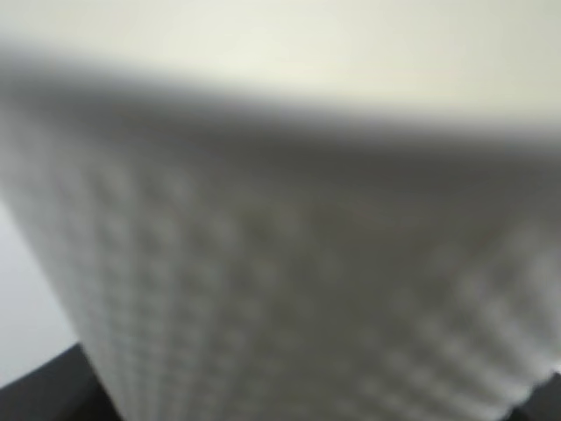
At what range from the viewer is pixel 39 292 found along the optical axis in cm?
15.2

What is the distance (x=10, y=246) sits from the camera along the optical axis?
0.168 metres

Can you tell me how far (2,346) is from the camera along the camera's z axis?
135 mm

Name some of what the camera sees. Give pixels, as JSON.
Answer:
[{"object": "cup wall", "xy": [288, 263]}]
